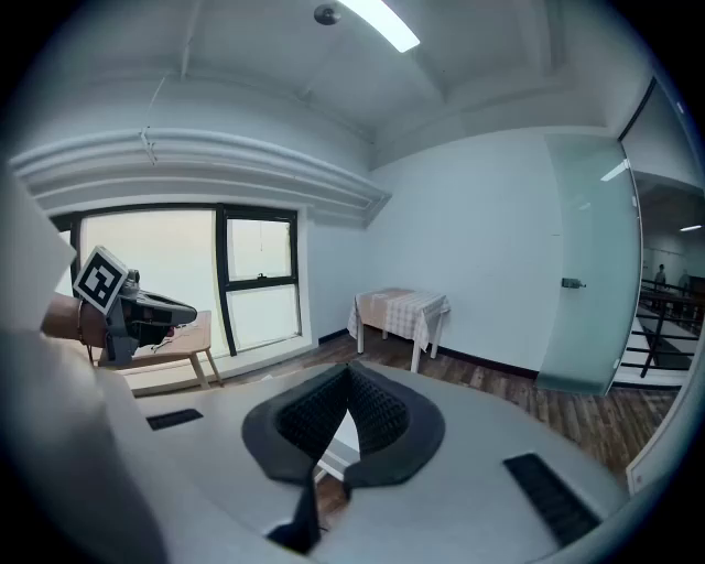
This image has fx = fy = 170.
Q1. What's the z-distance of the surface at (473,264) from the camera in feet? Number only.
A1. 4.8

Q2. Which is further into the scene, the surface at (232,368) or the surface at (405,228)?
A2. surface at (405,228)

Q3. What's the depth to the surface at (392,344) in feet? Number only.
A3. 6.9

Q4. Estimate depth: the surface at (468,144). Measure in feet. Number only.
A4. 4.1

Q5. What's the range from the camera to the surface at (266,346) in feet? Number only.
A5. 6.1

